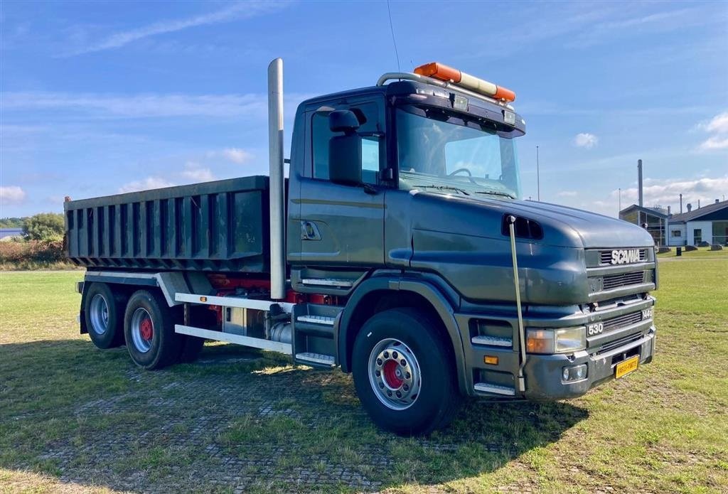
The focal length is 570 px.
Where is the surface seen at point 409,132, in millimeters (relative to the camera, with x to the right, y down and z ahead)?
(393, -996, 4980)

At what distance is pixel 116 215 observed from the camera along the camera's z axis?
829cm

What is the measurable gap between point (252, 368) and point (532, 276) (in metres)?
4.71

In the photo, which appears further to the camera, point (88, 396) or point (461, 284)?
point (88, 396)

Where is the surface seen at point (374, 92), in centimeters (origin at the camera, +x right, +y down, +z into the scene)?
(9, -138, 508)

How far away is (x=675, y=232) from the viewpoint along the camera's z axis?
64750 millimetres

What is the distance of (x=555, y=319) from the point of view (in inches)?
161

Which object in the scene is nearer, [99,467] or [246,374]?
[99,467]

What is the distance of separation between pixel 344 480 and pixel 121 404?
3221 millimetres

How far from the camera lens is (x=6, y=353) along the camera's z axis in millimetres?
9062

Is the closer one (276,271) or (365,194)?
(365,194)

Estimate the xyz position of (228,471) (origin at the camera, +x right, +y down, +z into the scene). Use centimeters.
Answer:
(-100, 167, 425)

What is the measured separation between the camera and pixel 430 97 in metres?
5.02

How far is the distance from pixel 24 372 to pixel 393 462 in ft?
19.3

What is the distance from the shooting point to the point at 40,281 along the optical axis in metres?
26.9

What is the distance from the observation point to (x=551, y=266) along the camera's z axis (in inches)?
161

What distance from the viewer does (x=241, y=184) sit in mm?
6398

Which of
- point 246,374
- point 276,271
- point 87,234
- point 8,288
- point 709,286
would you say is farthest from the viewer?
point 8,288

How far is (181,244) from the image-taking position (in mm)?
7277

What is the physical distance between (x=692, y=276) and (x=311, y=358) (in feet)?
59.9

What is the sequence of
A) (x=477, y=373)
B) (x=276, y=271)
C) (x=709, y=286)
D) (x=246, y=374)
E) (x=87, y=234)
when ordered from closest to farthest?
1. (x=477, y=373)
2. (x=276, y=271)
3. (x=246, y=374)
4. (x=87, y=234)
5. (x=709, y=286)

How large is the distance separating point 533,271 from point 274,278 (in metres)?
2.90

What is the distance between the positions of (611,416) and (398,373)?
2.11 meters
